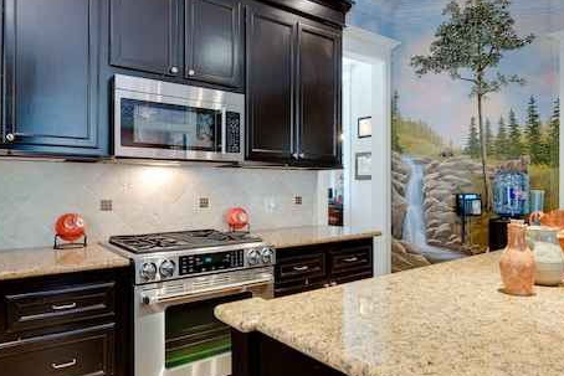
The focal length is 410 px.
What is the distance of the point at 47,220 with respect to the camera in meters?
2.25

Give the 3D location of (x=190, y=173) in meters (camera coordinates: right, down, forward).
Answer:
(-0.64, -0.10, 2.82)

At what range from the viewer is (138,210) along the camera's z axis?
259cm

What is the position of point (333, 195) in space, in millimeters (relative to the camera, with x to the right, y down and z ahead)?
(844, 123, 6831)

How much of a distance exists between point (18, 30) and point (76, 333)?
1.43 m

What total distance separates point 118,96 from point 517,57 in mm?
3645

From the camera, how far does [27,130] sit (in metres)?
1.88

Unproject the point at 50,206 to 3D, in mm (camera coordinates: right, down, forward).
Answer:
(-1322, 106, 2266)

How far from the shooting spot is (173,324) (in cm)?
206

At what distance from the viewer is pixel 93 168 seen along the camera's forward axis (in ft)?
7.94

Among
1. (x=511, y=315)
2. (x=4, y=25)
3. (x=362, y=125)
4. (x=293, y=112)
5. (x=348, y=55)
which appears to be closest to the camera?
(x=511, y=315)

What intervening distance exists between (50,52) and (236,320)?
167 cm

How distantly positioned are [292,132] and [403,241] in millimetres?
1900

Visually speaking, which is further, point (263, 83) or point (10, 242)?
point (263, 83)

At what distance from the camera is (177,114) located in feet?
7.67

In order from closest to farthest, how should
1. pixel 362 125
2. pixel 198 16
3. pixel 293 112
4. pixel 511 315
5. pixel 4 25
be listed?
pixel 511 315
pixel 4 25
pixel 198 16
pixel 293 112
pixel 362 125

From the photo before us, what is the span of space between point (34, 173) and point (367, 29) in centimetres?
312

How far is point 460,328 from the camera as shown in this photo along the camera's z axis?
1022 millimetres

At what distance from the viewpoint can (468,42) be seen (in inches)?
159

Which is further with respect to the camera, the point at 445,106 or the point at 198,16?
the point at 445,106

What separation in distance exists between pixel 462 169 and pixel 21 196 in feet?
12.0

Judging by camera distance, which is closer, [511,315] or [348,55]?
[511,315]

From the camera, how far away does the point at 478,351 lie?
0.88 meters
